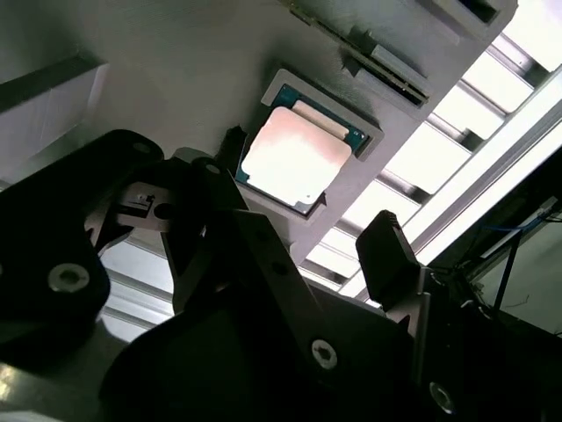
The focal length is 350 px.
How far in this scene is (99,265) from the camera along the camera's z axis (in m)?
0.068

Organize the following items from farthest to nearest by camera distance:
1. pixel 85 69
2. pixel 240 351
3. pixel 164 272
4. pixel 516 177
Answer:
pixel 164 272 → pixel 516 177 → pixel 85 69 → pixel 240 351

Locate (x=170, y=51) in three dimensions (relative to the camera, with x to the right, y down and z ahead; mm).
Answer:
(-48, -70, 154)

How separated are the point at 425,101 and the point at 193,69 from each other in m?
0.101

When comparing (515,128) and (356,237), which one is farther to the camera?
(356,237)

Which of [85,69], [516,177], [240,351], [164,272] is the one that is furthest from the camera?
[164,272]

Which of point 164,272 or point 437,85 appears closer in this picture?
point 437,85

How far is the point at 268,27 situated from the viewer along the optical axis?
0.485 feet

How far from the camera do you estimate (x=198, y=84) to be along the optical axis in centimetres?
16.2

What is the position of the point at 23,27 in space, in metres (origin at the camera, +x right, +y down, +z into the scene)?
(-0.111, -0.078, 0.148)

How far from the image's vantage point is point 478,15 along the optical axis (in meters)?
0.127

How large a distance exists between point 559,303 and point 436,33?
153.4cm

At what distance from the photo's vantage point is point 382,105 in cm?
16.5

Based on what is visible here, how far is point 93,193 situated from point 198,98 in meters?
0.097

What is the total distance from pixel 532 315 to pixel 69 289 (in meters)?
1.644

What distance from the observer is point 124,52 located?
6.06 inches

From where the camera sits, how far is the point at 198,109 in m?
0.168

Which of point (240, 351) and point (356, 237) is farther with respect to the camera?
point (356, 237)

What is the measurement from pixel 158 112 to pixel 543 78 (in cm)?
18.7

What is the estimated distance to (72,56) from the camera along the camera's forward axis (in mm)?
153

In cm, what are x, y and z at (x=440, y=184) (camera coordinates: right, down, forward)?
(9.1, -1.4, 19.7)

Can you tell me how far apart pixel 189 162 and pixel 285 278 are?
2.23 inches

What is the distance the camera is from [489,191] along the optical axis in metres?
0.198
